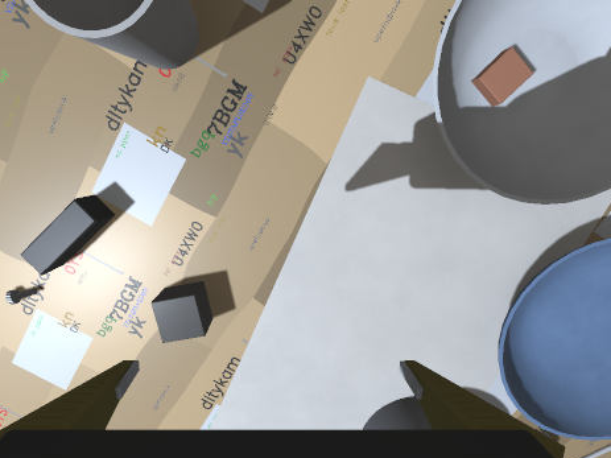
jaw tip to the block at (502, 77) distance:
25cm
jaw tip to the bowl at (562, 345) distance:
30cm
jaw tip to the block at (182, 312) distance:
15cm
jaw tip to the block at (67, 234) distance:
20cm
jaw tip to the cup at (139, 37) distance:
17cm
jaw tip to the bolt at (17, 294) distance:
27cm
